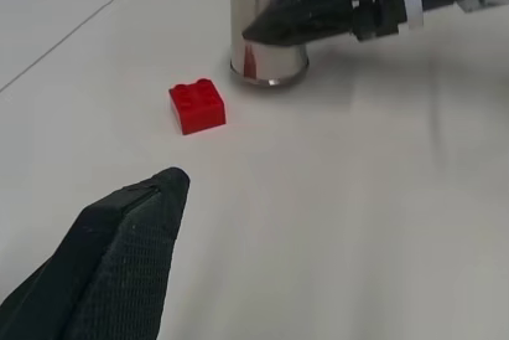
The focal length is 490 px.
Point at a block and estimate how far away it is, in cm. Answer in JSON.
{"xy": [198, 106], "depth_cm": 33.8}
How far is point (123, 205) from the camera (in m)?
0.077
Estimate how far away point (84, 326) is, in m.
0.060
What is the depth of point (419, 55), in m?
0.424
